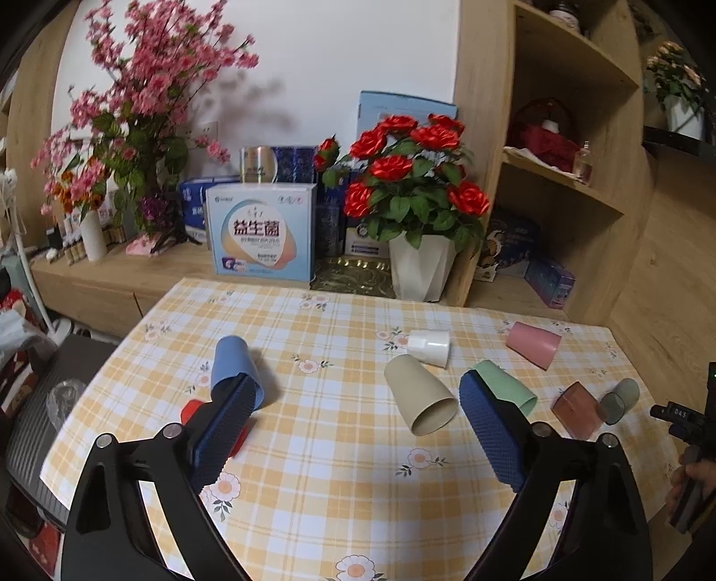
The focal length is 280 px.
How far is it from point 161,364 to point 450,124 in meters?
0.68

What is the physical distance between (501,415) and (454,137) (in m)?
0.43

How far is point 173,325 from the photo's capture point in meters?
0.46

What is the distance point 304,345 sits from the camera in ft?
1.51

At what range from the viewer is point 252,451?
285 mm

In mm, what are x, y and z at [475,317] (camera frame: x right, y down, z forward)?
(265, 44, 574)

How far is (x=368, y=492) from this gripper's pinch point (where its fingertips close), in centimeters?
22.7

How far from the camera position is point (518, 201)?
0.77m

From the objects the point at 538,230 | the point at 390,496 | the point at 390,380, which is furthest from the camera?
the point at 538,230

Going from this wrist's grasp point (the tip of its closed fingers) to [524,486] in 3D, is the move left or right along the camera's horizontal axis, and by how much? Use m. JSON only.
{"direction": "right", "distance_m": 0.043}

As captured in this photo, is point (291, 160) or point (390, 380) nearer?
point (390, 380)

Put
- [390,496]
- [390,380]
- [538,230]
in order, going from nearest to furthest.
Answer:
[390,496], [390,380], [538,230]

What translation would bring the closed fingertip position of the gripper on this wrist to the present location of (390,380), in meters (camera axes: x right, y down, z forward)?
(0.048, 0.082, 0.242)

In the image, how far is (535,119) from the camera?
56.2 cm

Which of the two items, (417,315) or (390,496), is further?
(417,315)

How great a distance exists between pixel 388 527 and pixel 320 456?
0.397 ft

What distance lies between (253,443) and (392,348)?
0.28 m

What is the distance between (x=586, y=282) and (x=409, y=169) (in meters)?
0.63

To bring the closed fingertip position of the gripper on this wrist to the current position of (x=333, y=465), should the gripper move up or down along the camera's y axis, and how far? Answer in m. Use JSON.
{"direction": "down", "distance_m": 0.167}

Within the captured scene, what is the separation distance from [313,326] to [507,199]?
0.75 meters

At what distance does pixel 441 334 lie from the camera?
42.2 cm

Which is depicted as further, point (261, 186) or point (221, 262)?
point (221, 262)

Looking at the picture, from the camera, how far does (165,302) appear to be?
1.686 ft

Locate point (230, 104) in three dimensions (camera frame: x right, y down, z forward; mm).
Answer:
(-422, -648, 690)

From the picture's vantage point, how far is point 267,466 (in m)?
0.27

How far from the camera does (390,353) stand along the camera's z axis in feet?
1.52

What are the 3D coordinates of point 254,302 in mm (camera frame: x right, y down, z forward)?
(-212, 12, 549)
